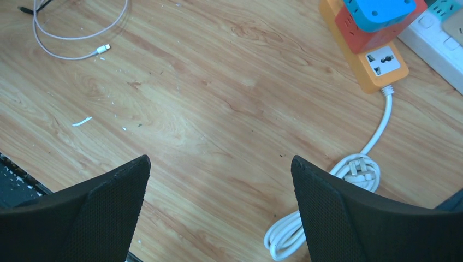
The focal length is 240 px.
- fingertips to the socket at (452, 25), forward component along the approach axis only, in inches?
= 8.1
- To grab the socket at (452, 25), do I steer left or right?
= right
